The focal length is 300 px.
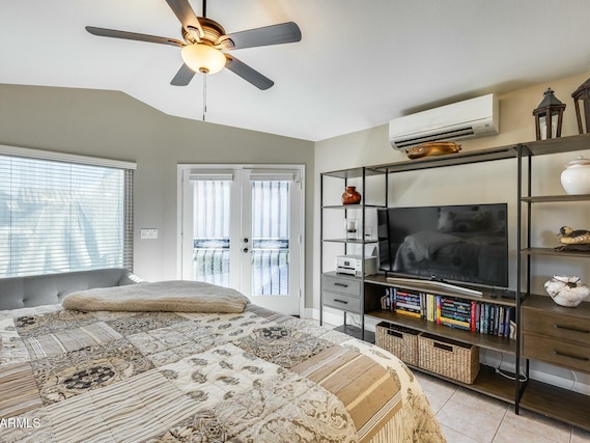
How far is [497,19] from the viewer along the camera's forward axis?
5.48 ft

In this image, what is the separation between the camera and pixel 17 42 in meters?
2.17

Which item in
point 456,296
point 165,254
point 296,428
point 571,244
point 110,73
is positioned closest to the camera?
point 296,428

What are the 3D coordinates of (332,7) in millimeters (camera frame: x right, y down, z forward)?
(213, -1215, 1700)

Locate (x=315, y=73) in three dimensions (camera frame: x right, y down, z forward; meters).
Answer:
(0.17, -1.18, 2.38)

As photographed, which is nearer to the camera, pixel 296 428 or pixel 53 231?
pixel 296 428

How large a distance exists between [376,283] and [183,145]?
2.84 metres

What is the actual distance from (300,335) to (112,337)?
883 mm

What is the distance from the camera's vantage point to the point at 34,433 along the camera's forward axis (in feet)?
2.50

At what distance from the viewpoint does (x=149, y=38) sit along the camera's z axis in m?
1.61

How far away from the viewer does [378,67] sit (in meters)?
2.22

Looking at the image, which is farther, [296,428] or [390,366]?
[390,366]

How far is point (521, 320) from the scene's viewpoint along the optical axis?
77.4 inches

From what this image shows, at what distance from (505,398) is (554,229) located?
127 cm

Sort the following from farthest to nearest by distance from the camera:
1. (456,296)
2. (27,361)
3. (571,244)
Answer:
(456,296), (571,244), (27,361)

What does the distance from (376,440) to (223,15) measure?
2342 mm

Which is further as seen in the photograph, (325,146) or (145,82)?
(325,146)

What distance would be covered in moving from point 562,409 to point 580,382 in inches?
15.0

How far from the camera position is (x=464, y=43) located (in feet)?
6.16

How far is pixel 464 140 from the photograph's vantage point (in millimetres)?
2652

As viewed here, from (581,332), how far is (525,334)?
0.92 ft

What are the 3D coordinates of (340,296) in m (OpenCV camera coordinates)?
(0.47, 0.76, 3.05)

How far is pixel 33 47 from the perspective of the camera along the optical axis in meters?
2.27
